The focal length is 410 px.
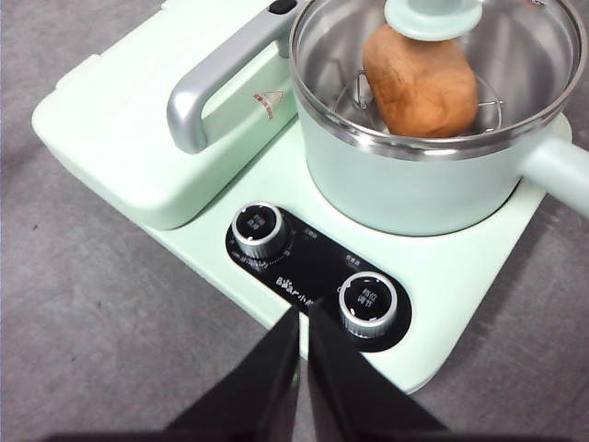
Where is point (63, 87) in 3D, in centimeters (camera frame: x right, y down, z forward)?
(-19.5, -10.8, 34.1)

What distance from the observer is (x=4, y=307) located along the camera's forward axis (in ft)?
1.120

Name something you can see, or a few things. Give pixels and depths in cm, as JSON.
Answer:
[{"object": "steamer", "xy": [414, 184], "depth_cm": 22.3}, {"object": "orange-brown potato", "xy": [421, 82], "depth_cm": 23.3}, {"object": "lid", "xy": [497, 55], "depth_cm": 25.9}]

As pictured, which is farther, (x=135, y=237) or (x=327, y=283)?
(x=135, y=237)

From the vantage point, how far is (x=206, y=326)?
0.315m

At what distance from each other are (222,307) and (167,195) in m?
0.100

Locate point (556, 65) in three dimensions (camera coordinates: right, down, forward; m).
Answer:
(0.138, -0.083, 0.225)

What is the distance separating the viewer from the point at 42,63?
0.506m

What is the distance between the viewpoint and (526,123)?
19.5 centimetres

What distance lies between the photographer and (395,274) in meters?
0.260

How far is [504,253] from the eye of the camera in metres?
0.260

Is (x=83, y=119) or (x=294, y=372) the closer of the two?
(x=294, y=372)

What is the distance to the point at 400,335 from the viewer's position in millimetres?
240

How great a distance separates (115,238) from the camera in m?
0.365

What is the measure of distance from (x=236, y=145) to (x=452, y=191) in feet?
0.495

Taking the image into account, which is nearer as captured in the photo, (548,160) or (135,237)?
(548,160)

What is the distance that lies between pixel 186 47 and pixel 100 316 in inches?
9.02

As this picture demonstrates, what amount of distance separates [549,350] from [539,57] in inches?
7.40
